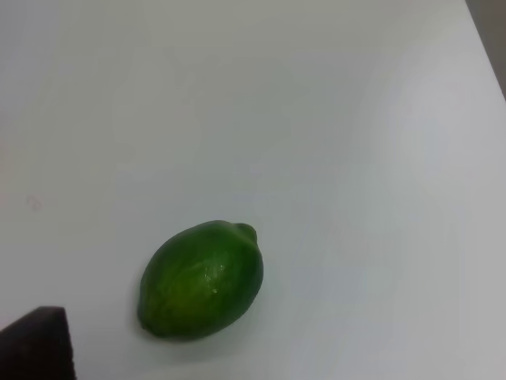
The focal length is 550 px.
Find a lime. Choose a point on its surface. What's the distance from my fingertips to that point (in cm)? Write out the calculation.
Where the fingertips would meet: at (304, 345), depth ≈ 12.0 cm
Lime: at (201, 278), depth ≈ 33.5 cm
Ahead = object depth − fingertip depth = 33.5 − 12.0 = 21.5 cm
Right of the fingertips ≈ -5.8 cm
Down from the fingertips ≈ 1.3 cm
Distance = √(ahead² + right² + down²) = √(21.5² + (-5.8)² + 1.3²) = 22.3 cm
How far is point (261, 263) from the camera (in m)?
0.37
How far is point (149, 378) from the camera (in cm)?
36.3
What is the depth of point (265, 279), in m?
0.40
